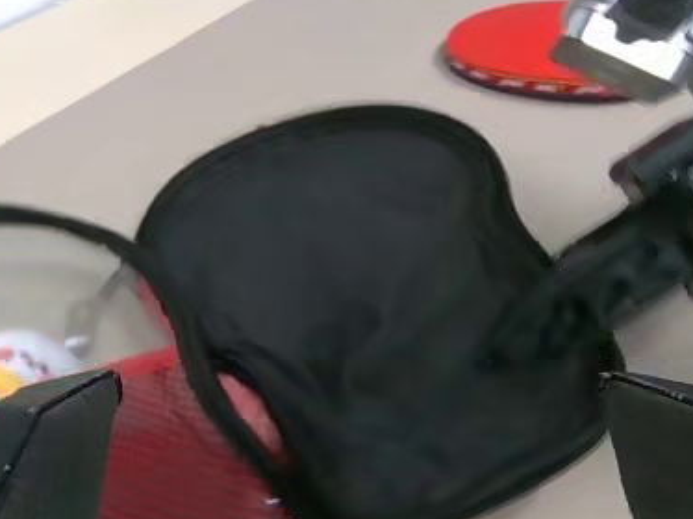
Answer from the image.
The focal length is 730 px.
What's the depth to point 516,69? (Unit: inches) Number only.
19.6
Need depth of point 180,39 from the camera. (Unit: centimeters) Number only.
63.2
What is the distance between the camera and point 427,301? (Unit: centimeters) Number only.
32.2
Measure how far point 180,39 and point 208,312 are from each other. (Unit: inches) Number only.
14.9
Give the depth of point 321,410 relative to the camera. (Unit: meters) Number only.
0.274
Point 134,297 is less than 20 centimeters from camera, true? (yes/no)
No.
